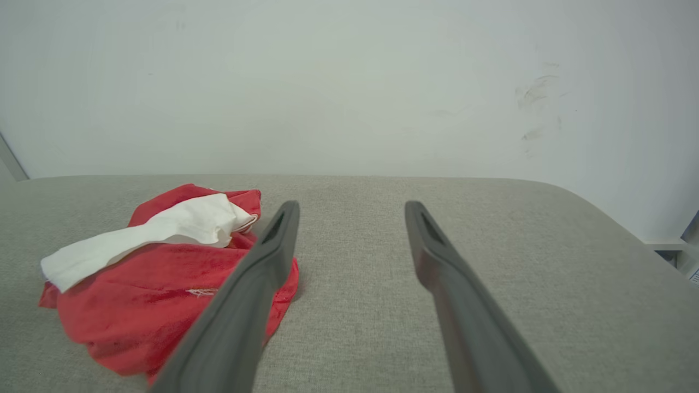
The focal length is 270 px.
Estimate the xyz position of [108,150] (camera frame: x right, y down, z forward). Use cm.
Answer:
(-64.4, -11.5, 69.5)

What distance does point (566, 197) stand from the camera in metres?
0.396

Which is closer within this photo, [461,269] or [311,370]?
[461,269]

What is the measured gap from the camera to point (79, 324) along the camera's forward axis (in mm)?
159

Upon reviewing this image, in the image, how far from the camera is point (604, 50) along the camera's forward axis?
1.626 ft

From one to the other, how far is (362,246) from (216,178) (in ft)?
1.029

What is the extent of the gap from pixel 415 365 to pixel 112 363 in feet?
0.643

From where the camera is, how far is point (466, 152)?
61.5 centimetres

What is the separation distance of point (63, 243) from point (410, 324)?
15.51 inches

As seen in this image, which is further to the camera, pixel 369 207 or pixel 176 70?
pixel 176 70

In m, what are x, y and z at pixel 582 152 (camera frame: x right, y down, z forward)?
(0.531, -0.095, 0.591)

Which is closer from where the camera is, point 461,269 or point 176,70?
point 461,269

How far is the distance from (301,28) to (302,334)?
544mm

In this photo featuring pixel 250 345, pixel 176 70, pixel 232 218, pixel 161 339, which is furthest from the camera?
pixel 176 70

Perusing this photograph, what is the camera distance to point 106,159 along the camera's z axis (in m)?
0.709

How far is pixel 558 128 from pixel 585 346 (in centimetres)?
53.8

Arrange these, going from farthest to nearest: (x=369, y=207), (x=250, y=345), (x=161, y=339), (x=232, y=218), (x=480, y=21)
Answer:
(x=480, y=21) > (x=369, y=207) > (x=232, y=218) > (x=161, y=339) > (x=250, y=345)

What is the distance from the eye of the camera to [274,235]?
9.2cm

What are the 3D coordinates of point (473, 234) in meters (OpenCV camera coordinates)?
(0.143, 0.047, 0.306)

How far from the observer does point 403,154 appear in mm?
631

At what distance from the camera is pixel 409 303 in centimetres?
22.8

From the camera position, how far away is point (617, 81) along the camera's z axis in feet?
1.701

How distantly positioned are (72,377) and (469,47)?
2.266ft
